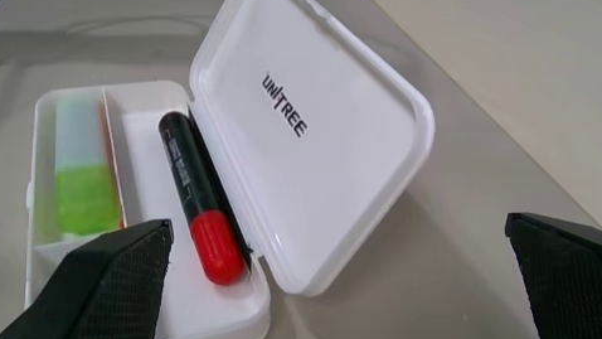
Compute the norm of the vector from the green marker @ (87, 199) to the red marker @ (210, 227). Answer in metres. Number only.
0.060
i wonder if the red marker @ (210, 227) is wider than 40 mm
no
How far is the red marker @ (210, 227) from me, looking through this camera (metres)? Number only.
0.225
